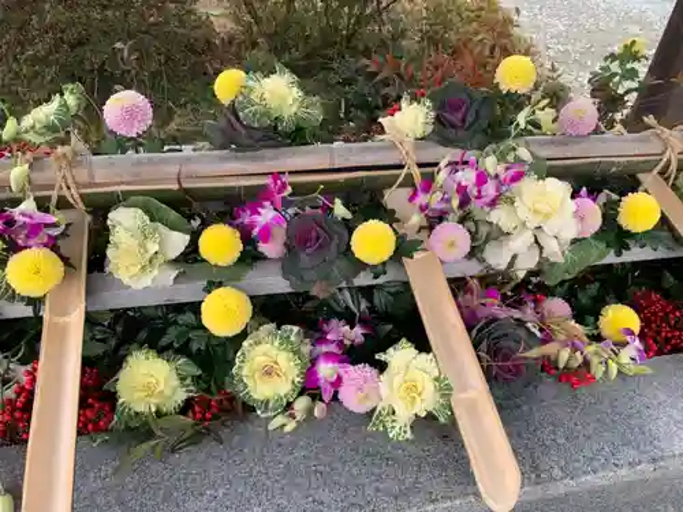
Could you work out the distance between the red berry cluster at [94, 404] and the green leaf at [160, 213]? In meters, please. Number only.
0.30
How far from the camera would you say the rope tied around bamboo at [66, 178] is? In meters, please. Number only.
1.49
Give me the range from the camera to the red berry cluster at [94, 404]. In meters, please. Number only.
1.57
Distance between pixel [163, 393] and the rope tied around bamboo at [66, 178] please
In meters, please. Number only.
0.33
What's the range from the camera to the green leaf at [160, 213]? In meters, please. Number only.
1.51
Find the depth of pixel [157, 413]. In meters, please. Number only.
1.55
what is distance between pixel [157, 413] and pixel [134, 219]
In meters, please. Number only.
0.29
Depth to pixel [163, 393], please. In meters, please. Number only.
1.53
